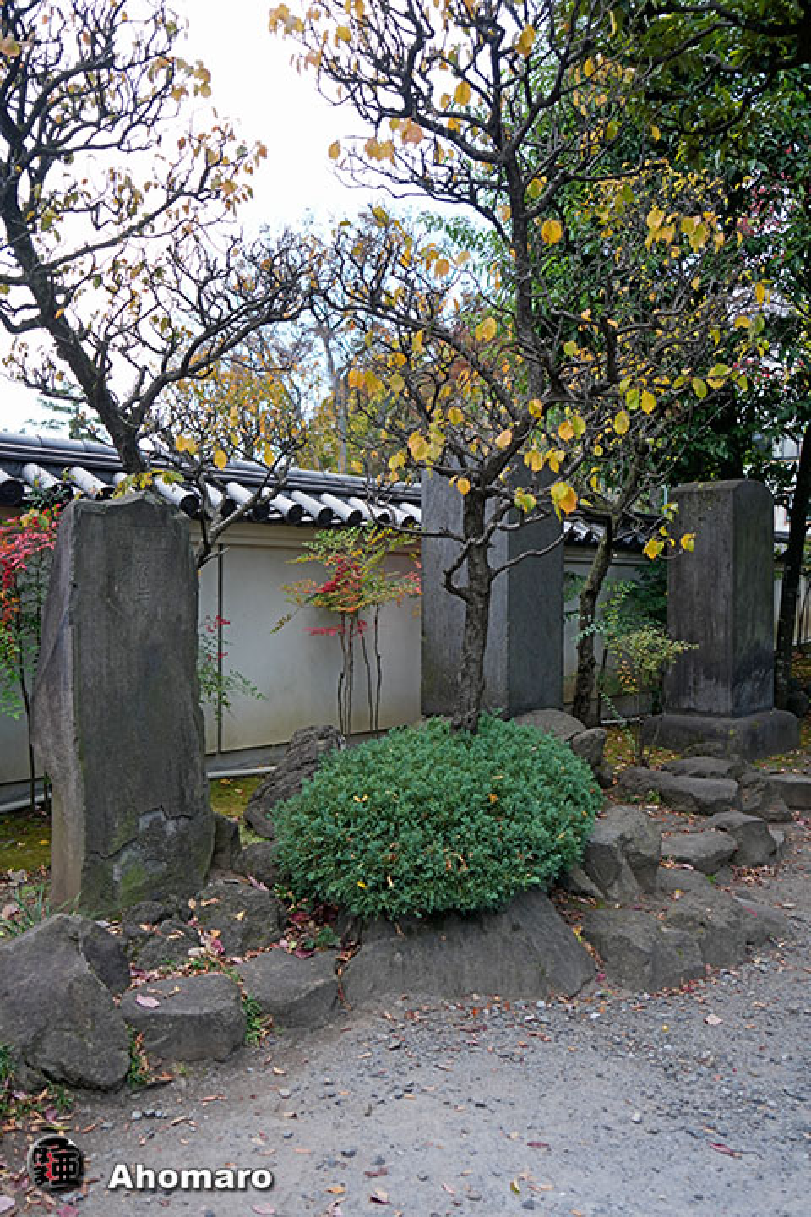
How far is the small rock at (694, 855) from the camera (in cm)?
524.6
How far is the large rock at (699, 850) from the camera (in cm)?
524.6
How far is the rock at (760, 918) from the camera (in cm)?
437.7
